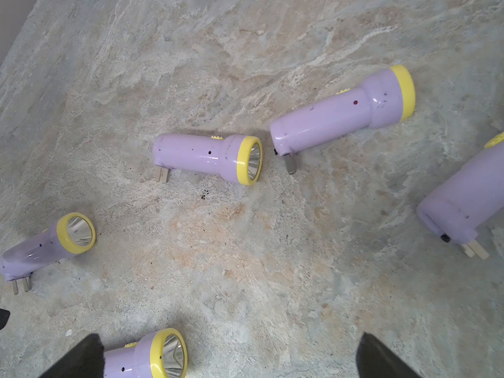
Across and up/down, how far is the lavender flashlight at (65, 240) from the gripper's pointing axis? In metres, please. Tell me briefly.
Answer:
Move 0.189 metres left and 0.090 metres down.
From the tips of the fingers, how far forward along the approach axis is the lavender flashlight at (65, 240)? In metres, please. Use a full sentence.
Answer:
Counting only the direction the gripper points, the lavender flashlight at (65, 240) is ahead of the jaw tips by 0.187 metres.
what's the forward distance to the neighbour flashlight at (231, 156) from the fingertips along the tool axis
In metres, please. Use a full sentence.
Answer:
In the pointing direction, the distance still to close between the jaws and the neighbour flashlight at (231, 156) is 0.178 metres.
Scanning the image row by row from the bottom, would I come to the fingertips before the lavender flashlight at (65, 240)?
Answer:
Yes.
